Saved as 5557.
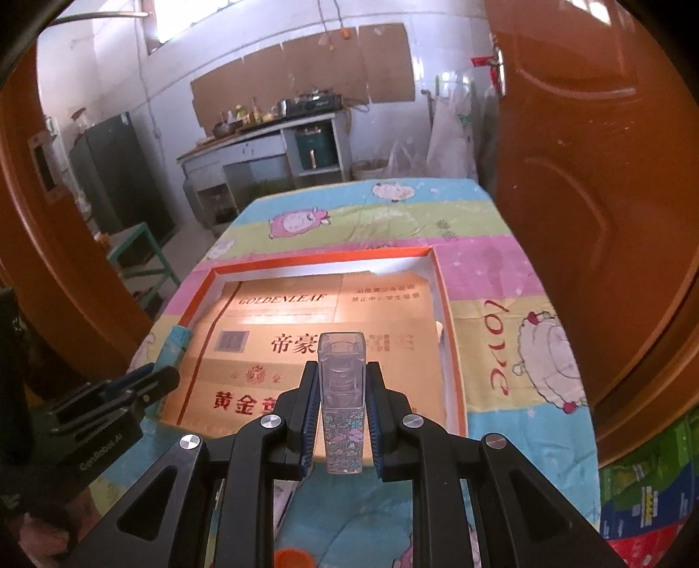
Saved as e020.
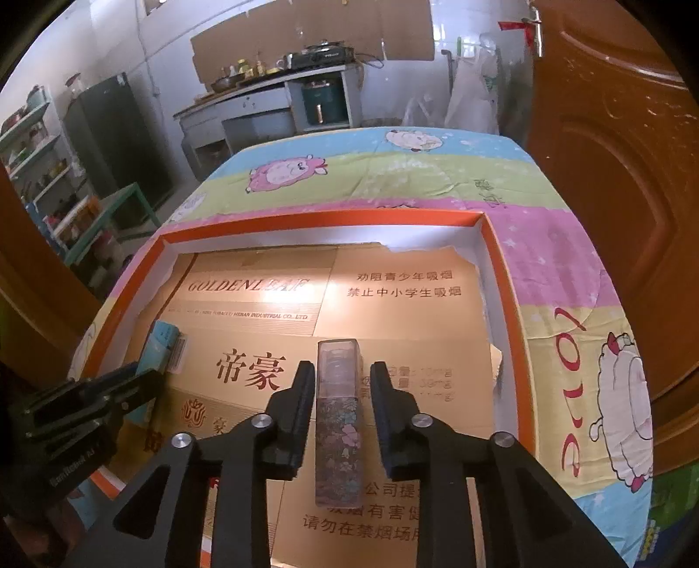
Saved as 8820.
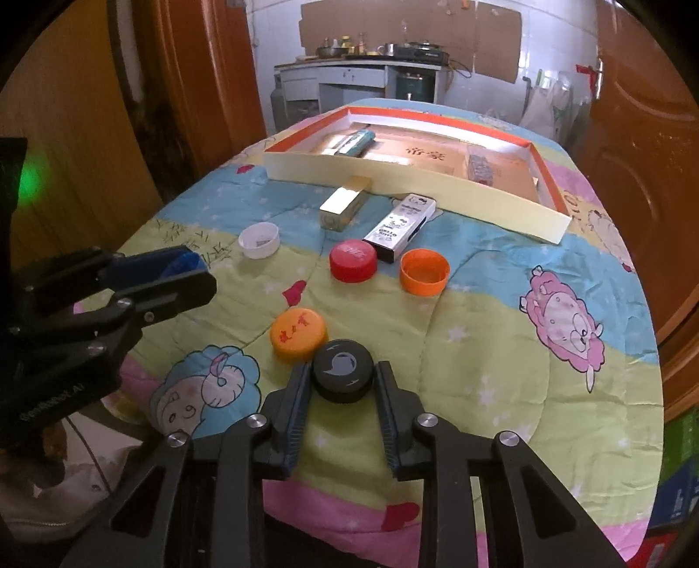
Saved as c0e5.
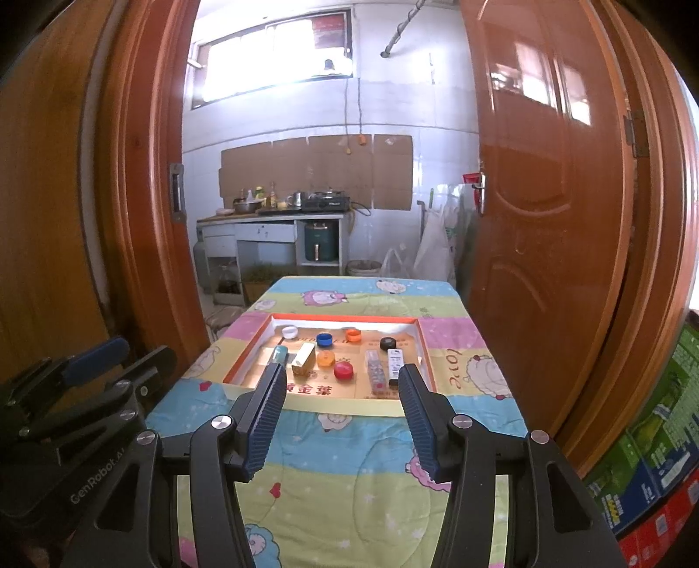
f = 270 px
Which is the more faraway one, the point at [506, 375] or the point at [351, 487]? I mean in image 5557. point at [506, 375]
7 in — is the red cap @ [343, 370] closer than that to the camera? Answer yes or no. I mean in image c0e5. no
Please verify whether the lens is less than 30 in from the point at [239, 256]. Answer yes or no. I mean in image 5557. yes
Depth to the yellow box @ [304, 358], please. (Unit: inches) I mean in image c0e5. 16.6
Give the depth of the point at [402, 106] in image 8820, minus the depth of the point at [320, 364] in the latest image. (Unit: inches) 3.0
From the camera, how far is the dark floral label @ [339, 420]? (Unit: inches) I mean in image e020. 4.3
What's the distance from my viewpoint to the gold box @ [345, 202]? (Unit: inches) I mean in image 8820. 7.8
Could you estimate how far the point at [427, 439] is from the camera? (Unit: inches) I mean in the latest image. 3.0
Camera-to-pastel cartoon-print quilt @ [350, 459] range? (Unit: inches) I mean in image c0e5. 10.6
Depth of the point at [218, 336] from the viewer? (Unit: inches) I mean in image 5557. 11.5
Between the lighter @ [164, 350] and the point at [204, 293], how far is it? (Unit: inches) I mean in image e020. 2.4
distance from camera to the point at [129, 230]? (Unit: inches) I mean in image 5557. 48.6
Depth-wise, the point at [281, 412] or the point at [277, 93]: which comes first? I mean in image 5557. point at [281, 412]
